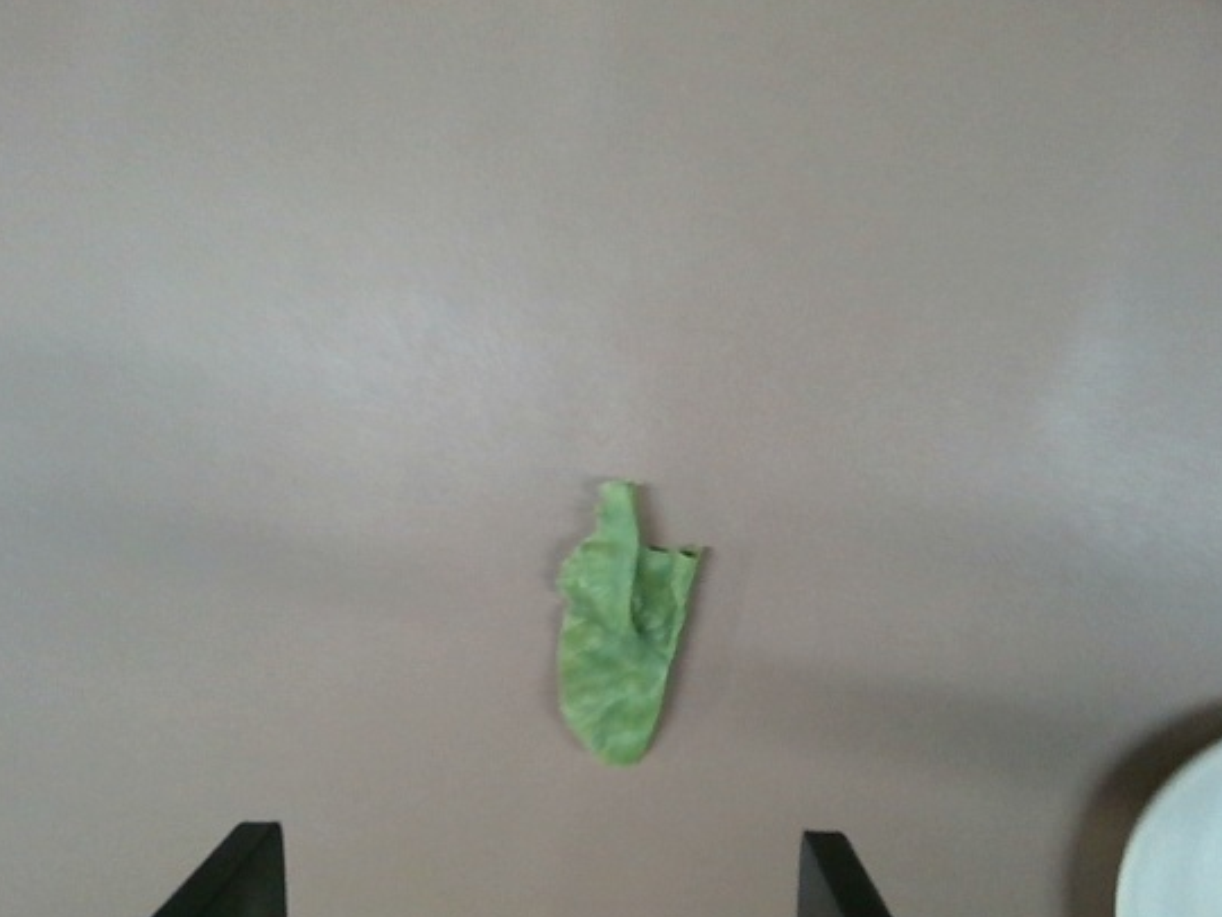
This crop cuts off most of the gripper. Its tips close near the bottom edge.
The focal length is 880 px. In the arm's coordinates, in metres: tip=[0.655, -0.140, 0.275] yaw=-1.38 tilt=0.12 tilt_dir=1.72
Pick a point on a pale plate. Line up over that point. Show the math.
Pale plate: pixel (1216, 877)
Where the gripper would land: (645, 625)
Offset right in the image ≈ 0.268 m
Offset up in the image ≈ -0.121 m
Image right, in the arm's axes = (cos(yaw), sin(yaw)) = (cos(-1.38), sin(-1.38)) = (0.190, -0.982)
Image up, in the arm's axes = (-sin(yaw), cos(yaw)) = (0.982, 0.190)
Move = offset right · image right + offset up · image up = 0.268 · (0.190, -0.982) + (-0.121) · (0.982, 0.190) = (-0.068, -0.286) m
New position = tip + move = (0.655, -0.140) + (-0.068, -0.286) = (0.587, -0.426) m
Length of the move = √((-0.068)² + (-0.286)²) = 0.294 m
Lined up before moving (within 0.02 m)? 0.294 ≥ 0.02, so no
